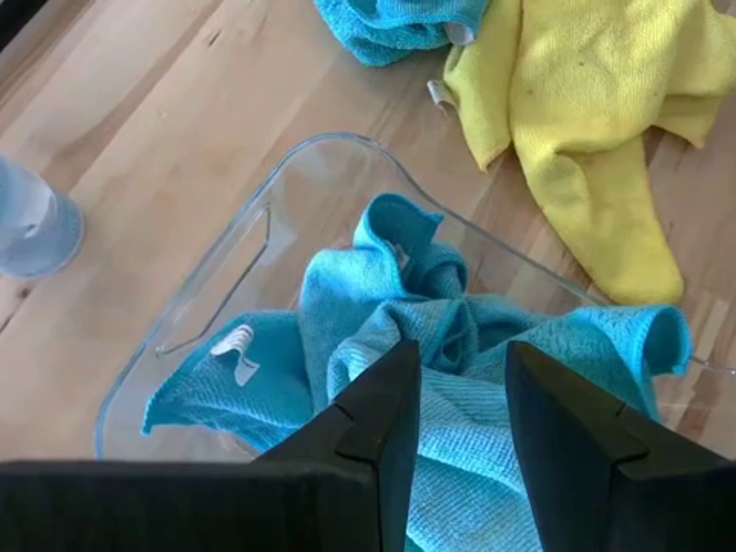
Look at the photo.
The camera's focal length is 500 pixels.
Measuring x from the photo's centre, increasing to the left, is the yellow towel at (578, 71)'s horizontal error negative or positive?
negative
To reach the yellow towel at (578, 71) from the image centre, should the gripper move towards or away from the image's right edge?
towards
